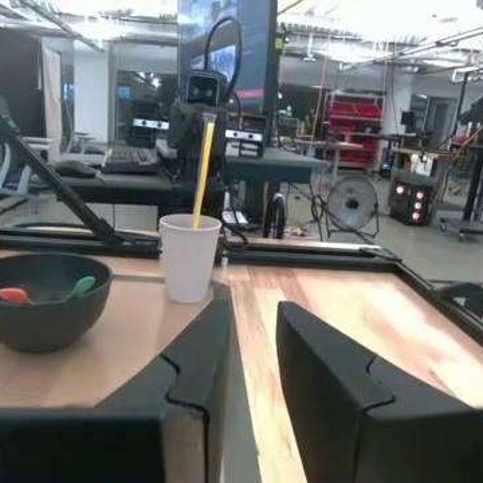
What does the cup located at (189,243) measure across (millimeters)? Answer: My estimate is 73 millimeters.
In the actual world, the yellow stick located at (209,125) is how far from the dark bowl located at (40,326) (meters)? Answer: Best guess: 0.287 meters.
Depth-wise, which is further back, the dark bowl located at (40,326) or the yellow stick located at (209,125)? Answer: The yellow stick, I'd say.
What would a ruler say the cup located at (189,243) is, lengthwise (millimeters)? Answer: I'd guess 127 millimeters.
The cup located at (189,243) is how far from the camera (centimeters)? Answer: The camera is 56.3 centimeters from the cup located at (189,243).
